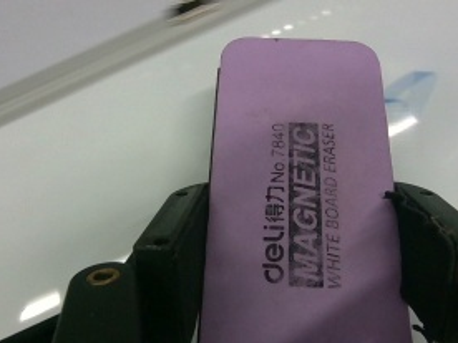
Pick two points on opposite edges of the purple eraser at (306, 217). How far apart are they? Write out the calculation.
Physical size ≈ 4.5 cm
Edge pixels: (209, 217), (395, 217)
Size in pixels = 395 - 209 = 186 px
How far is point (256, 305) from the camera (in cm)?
7.9
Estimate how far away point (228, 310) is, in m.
0.079
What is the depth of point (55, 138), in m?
0.144
